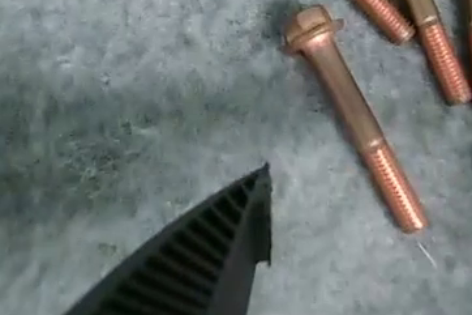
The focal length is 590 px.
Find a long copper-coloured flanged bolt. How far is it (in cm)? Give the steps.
Pixel: (309, 34)
Edges: (300, 13), (422, 205)
Size in the image = sqrt((422 - 300)**2 + (205 - 13)**2) = 227 px
Physical size ~ 6.9 cm
Depth = focal length * physical size / size in the image = 590 * 6.9 / 227 = 17.9 cm
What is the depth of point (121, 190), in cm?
16.4
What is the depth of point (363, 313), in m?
0.171
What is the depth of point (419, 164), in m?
0.187
